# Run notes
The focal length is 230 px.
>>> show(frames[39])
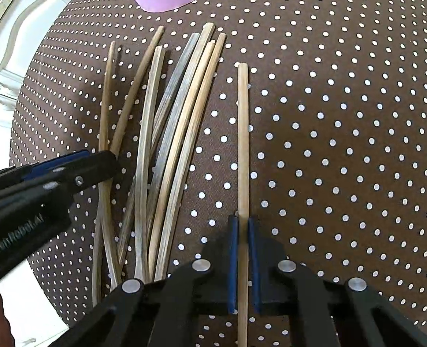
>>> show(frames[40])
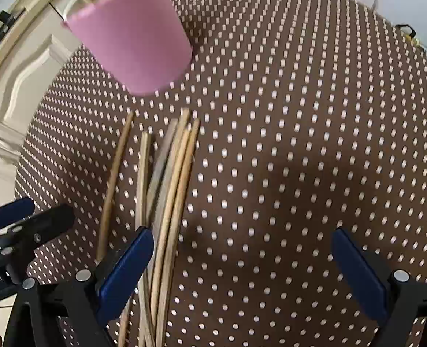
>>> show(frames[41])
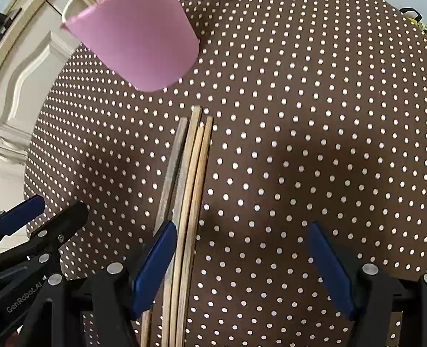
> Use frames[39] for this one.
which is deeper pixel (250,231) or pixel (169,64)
Pixel (169,64)
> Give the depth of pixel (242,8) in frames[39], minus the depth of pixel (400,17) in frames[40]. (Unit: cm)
-34.8 centimetres
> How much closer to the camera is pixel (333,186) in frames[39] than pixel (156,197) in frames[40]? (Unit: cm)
6.5 centimetres
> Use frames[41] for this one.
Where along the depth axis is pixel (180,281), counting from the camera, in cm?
15.5 centimetres
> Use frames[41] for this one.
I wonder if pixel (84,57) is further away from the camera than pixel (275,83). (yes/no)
Yes
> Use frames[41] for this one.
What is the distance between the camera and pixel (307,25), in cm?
16.2 centimetres
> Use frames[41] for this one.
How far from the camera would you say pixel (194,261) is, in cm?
15.7 centimetres
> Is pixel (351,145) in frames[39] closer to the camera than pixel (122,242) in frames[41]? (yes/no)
Yes
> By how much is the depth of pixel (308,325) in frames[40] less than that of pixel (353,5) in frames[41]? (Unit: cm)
3.1 centimetres
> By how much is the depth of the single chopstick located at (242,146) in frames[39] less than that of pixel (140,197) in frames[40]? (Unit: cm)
4.7 centimetres
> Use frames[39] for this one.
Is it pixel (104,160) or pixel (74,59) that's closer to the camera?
Pixel (104,160)
